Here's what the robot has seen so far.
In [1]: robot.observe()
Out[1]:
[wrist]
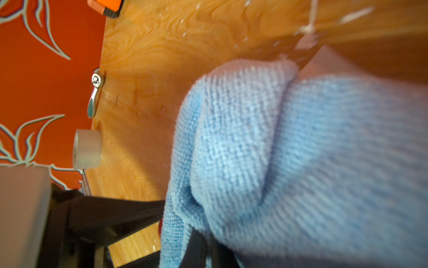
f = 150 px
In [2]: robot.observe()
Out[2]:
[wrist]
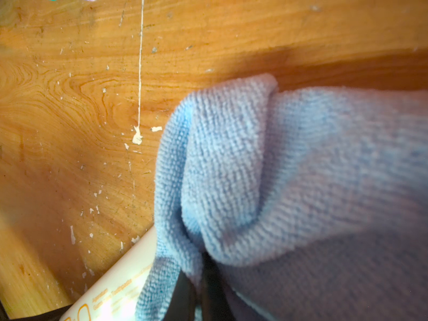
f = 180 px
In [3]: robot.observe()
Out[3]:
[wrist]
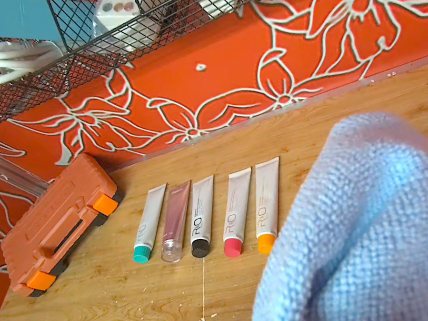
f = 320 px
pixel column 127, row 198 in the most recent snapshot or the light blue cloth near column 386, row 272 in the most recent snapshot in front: the light blue cloth near column 386, row 272 in the most recent snapshot
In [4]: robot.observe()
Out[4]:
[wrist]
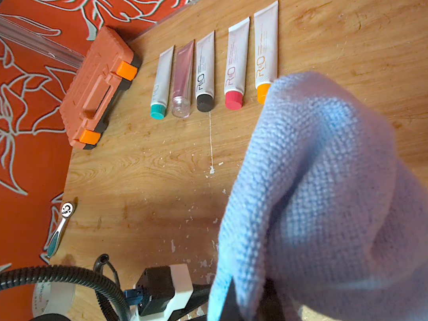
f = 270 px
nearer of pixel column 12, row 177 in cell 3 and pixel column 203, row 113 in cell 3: pixel column 203, row 113 in cell 3
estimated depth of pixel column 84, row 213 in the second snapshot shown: 20.5 centimeters
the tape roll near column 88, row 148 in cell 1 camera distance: 36.4 centimeters
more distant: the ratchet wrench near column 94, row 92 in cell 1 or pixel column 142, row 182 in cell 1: the ratchet wrench near column 94, row 92 in cell 1
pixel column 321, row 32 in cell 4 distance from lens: 35.5 centimeters
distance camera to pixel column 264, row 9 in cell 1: 10.6 centimeters
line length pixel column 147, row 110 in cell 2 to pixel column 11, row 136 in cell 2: 38.4 centimeters
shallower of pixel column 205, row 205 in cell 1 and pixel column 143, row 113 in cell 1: pixel column 205, row 205 in cell 1
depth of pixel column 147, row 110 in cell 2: 14.4 centimeters
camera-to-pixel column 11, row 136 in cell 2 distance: 31.8 centimeters
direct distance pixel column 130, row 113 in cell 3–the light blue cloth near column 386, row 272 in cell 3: 73.5 centimeters
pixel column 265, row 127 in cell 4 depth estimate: 9.0 centimeters
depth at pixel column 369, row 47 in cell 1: 7.0 centimeters
